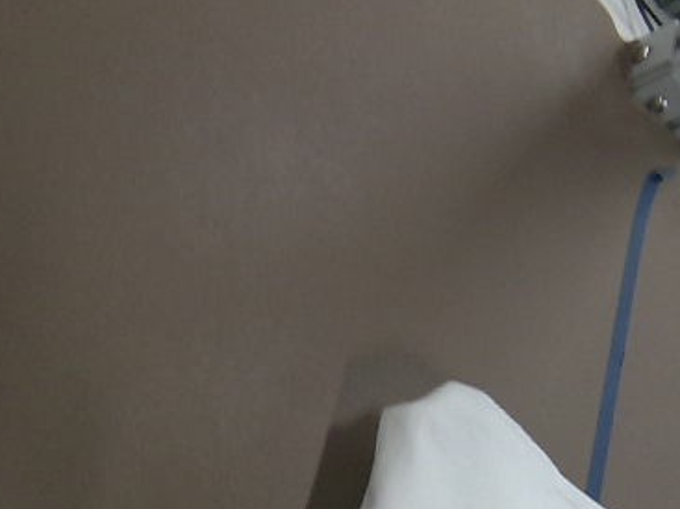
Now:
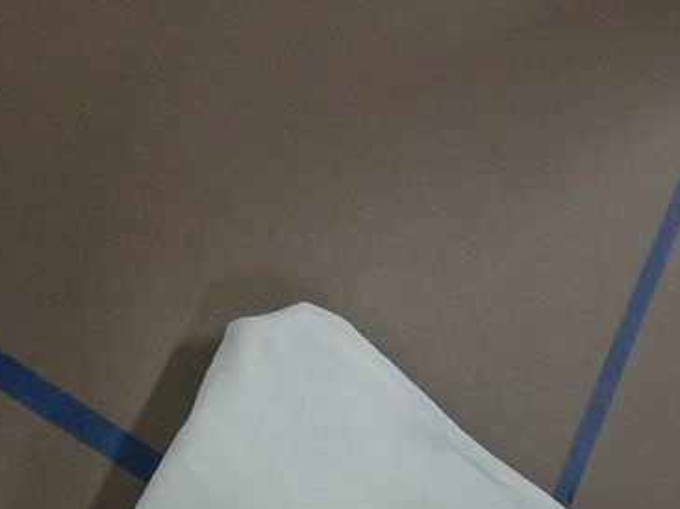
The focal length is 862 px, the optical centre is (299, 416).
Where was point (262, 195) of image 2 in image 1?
out of view
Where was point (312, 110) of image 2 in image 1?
[270, 397]
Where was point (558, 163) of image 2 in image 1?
[509, 375]
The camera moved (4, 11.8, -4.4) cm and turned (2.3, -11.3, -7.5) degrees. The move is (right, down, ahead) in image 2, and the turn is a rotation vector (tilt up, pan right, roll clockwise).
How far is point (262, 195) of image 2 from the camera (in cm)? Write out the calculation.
Same point in image 1: out of view, so can't triangulate
Depth: about 29.8 cm
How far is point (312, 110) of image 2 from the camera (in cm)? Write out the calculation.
Same point in image 1: (270, 397)
Lens distortion: small
Without the rotation = (270, 397) rotated by (-2.3, 11.3, 7.5) degrees = (441, 439)
Disparity in y = 439 - 110 = 329 px
Pixels from centre = 439 - 416 = 23 px
Depth = (focal length * move down - pixels from centre * move ahead) / disparity = (862 * 11.8 - 23 * (-4.4)) / 329 = (10171.6 - (-101.2)) / 329 = 10272.8 / 329 = 31.2 cm
